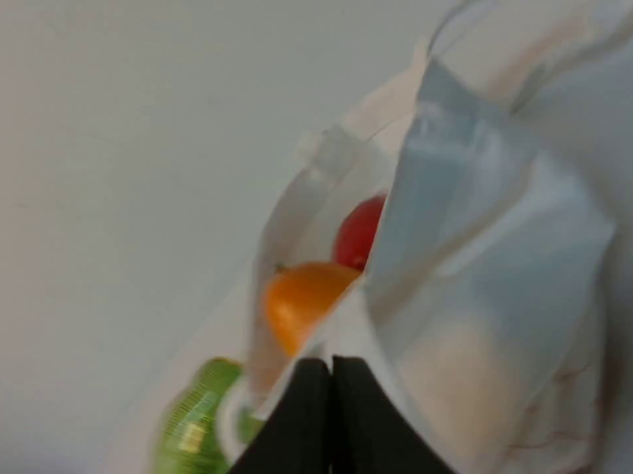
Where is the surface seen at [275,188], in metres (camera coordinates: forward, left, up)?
(0.618, 0.043, 0.050)

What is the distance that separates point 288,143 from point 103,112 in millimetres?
173

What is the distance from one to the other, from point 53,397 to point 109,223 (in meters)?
0.31

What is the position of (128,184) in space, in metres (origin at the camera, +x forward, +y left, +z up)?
(0.598, 0.188, 0.053)

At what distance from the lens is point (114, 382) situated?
785 mm

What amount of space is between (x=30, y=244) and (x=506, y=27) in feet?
1.67

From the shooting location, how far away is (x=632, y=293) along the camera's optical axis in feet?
0.88

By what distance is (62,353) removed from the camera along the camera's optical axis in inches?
29.26

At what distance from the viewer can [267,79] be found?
54.2 centimetres

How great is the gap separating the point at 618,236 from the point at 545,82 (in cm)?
15.0

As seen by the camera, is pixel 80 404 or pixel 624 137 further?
pixel 80 404

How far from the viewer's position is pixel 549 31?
0.43 m

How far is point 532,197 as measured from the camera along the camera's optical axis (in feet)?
0.77

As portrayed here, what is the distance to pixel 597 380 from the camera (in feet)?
0.86

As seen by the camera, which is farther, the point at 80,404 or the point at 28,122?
the point at 80,404

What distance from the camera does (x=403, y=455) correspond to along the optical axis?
0.08 metres

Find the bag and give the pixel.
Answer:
[469,276]

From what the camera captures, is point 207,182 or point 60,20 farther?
point 207,182
